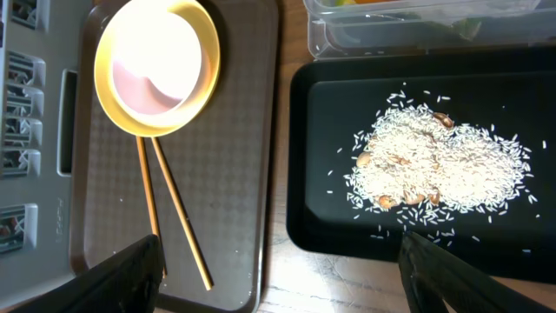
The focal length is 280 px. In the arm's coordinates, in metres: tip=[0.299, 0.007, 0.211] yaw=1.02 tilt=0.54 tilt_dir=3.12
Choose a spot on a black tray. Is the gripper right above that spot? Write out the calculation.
Black tray: at (499, 83)
Spot straight below the gripper: (336, 194)
Offset right in the image ≈ 0.150 m
Offset up in the image ≈ 0.107 m
Image right, in the arm's axes = (cos(yaw), sin(yaw)) = (cos(1.02), sin(1.02)) = (0.523, 0.852)
Image up, in the arm's axes = (-sin(yaw), cos(yaw)) = (-0.852, 0.523)
Move = offset right × image right + offset up × image up = 0.150 × (0.523, 0.852) + 0.107 × (-0.852, 0.523) = (-0.013, 0.184) m
New position = tip + move = (0.299, 0.007) + (-0.013, 0.184) = (0.286, 0.191) m
Distance to move = √((-0.013)² + 0.184²) = 0.184 m
Lined up (within 0.02 m)? 0.184 ≥ 0.02, so no
